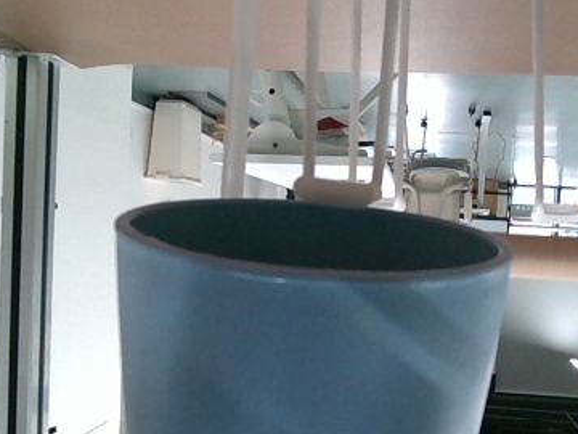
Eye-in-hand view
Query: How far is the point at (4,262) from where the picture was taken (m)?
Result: 0.680 meters.
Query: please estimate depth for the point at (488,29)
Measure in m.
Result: 0.475 meters.
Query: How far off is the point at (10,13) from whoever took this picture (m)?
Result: 0.538 meters.
